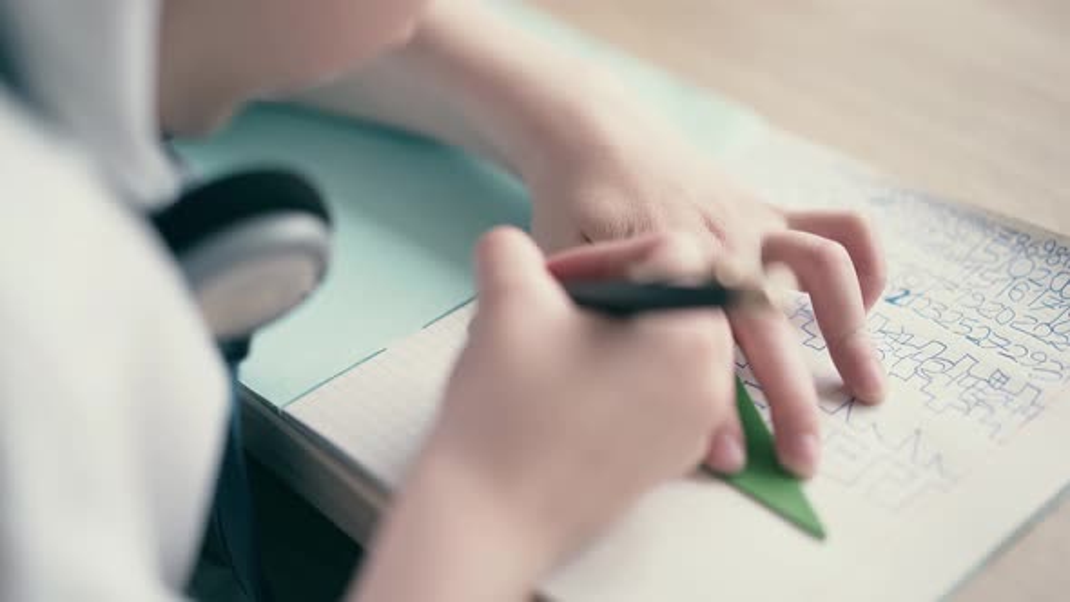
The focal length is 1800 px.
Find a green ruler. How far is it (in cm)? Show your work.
Position in the image: (769, 472)
Opposite edges: (737, 379), (817, 537)
Span in pixels = sqrt((817 - 737)**2 + (537 - 379)**2) = 177 px
Real span ~ 5.8 cm
Depth = focal length * real span / span in pixels = 1800 * 5.8 / 177 = 59.0 cm
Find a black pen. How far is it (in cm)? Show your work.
Position in the image: (659, 296)
Opposite edges: (568, 294), (768, 296)
Span in pixels = sqrt((768 - 568)**2 + (296 - 294)**2) = 200 px
Real span ~ 6.0 cm
Depth = focal length * real span / span in pixels = 1800 * 6.0 / 200 = 54.0 cm
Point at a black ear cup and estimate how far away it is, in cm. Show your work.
Position in the image: (249, 247)
Opposite edges: (193, 291), (316, 191)
Span in pixels = sqrt((316 - 193)**2 + (291 - 191)**2) = 159 px
Real span ~ 4.4 cm
Depth = focal length * real span / span in pixels = 1800 * 4.4 / 159 = 49.8 cm
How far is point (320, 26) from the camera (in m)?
0.566
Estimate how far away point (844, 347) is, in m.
0.645
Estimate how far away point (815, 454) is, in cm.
60.1
